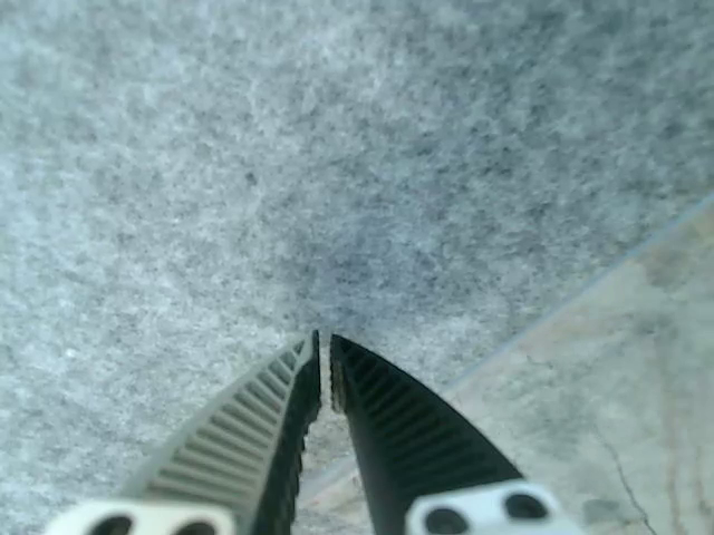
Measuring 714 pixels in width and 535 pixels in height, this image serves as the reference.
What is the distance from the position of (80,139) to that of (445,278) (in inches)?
3.12

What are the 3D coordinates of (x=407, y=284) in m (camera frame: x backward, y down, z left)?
(-0.117, 0.004, -0.012)

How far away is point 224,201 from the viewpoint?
0.101 meters

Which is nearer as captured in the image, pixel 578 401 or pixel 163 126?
pixel 163 126

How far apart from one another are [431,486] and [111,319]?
8.1cm

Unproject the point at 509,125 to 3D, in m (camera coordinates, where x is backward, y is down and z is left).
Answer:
(-0.096, -0.027, -0.029)

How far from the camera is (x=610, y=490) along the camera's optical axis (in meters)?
0.181

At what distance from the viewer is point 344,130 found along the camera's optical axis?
0.094 m

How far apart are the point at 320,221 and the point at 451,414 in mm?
46

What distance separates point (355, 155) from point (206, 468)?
0.061 m

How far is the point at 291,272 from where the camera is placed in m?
0.112

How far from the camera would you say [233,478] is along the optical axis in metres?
0.079

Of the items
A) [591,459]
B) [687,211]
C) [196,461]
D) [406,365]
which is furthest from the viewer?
[591,459]

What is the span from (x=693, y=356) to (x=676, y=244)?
0.043m

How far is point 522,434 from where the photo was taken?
155mm

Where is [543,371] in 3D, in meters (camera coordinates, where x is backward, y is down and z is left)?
(-0.139, 0.029, -0.052)

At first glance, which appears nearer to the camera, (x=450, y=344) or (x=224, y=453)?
(x=224, y=453)

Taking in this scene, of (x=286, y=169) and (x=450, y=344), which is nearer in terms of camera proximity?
(x=286, y=169)

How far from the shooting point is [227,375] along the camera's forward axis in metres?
0.130

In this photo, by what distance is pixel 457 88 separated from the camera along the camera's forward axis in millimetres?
91

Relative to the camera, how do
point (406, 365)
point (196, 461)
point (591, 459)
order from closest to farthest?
point (196, 461) → point (406, 365) → point (591, 459)

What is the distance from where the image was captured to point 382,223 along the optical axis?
0.107m
